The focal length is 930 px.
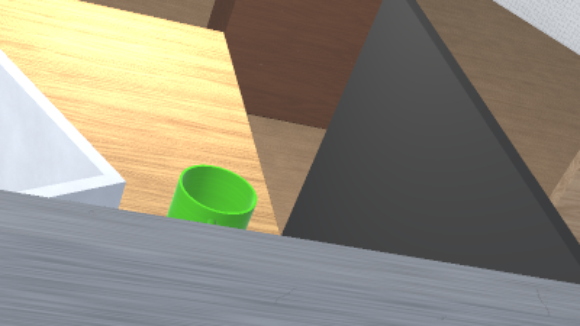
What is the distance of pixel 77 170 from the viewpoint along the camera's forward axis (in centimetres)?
81.0

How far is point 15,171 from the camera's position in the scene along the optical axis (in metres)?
0.889

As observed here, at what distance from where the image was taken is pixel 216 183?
1.044m

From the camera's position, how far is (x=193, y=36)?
1476 millimetres

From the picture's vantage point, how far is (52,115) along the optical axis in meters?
0.832

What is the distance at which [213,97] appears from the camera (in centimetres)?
133.1

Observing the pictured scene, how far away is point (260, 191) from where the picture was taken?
3.827 feet

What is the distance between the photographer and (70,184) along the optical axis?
75.4cm

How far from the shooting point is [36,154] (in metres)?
0.854
